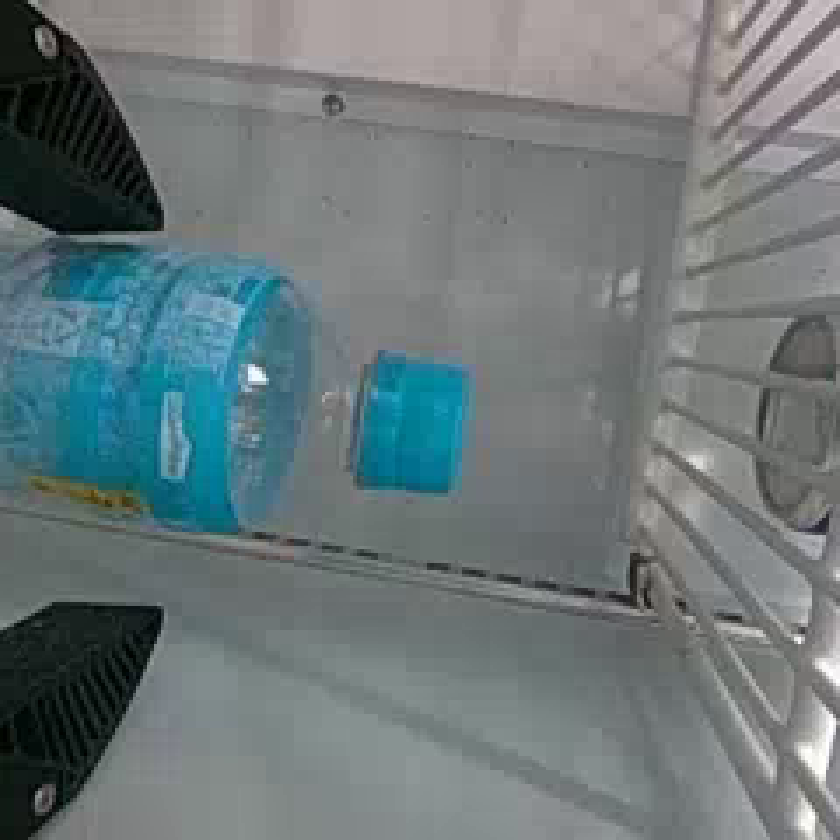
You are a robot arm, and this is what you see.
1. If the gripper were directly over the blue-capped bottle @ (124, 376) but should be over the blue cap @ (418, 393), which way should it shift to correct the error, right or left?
right
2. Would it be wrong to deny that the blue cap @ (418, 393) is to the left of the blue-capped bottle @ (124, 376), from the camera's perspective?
no
